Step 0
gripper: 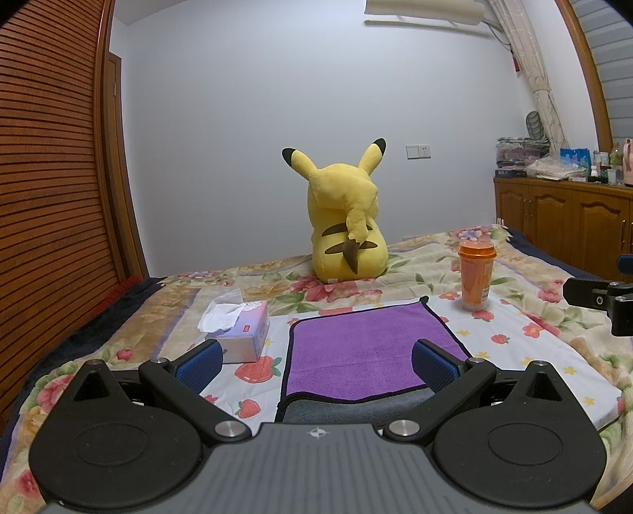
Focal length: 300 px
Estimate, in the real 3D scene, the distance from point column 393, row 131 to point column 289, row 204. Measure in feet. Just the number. 2.7
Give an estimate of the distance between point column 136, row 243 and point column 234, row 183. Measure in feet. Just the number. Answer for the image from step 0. 2.6
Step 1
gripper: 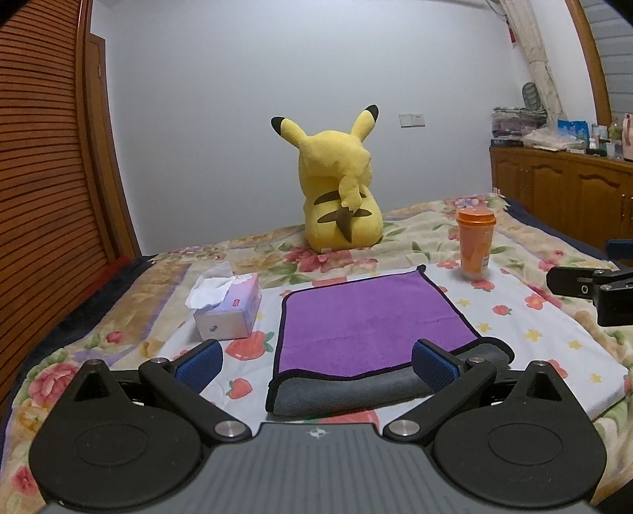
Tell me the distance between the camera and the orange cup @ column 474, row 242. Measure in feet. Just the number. 1.7
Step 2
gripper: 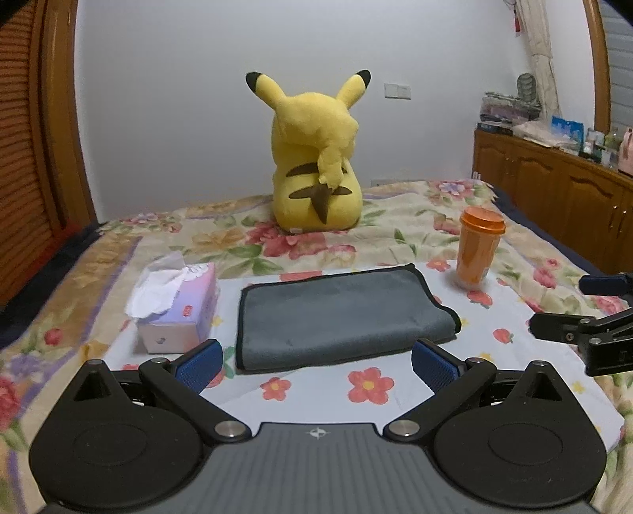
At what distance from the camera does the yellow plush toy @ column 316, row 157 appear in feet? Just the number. 2.2
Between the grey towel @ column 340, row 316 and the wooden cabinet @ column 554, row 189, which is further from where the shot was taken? wooden cabinet
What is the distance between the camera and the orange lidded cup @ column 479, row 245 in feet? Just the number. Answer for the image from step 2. 1.4
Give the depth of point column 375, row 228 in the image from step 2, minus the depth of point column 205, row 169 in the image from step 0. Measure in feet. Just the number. -3.2
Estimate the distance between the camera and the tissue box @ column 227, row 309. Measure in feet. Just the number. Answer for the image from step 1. 1.5
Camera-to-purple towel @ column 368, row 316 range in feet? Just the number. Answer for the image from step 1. 1.6
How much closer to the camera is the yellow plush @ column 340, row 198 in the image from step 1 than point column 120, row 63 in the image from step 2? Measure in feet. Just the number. 0.9
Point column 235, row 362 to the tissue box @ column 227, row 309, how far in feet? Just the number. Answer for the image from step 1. 0.3
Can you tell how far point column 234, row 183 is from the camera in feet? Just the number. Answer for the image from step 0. 5.7
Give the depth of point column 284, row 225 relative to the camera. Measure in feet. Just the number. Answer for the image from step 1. 6.0
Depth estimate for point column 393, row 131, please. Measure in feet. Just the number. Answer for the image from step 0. 5.5
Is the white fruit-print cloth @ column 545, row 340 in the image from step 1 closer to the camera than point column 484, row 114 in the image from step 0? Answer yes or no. yes
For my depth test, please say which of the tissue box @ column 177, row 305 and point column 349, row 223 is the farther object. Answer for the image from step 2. point column 349, row 223
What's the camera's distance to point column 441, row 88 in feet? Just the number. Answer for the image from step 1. 5.0
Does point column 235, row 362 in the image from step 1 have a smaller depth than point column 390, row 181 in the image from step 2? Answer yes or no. yes
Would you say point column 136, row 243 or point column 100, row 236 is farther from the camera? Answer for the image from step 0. point column 136, row 243
